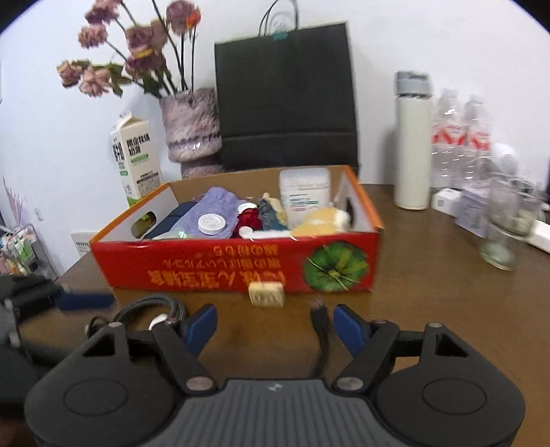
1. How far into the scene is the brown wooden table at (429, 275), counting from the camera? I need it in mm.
Around 248 mm.
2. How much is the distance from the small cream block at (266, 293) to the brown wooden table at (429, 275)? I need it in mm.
Around 181 mm.
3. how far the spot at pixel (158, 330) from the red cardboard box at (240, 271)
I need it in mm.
Around 155 mm.
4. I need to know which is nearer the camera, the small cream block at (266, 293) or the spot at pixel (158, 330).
The spot at pixel (158, 330).
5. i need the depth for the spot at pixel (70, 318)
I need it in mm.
Around 240 mm.
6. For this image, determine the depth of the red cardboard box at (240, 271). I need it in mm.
Around 237 mm.
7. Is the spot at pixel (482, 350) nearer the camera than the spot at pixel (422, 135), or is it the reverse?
The spot at pixel (482, 350).
